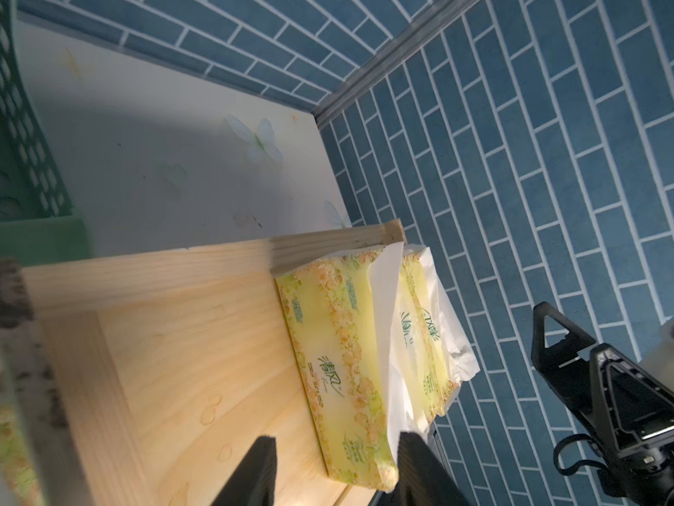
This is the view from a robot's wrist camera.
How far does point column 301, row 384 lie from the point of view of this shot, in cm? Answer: 17.8 centimeters
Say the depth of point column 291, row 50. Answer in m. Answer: 0.535 meters
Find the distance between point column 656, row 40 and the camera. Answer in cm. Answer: 44.3 centimeters
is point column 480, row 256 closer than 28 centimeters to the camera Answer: no
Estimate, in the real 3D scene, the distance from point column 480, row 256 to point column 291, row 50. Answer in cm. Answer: 51.5 centimeters
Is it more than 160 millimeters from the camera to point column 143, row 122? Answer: yes
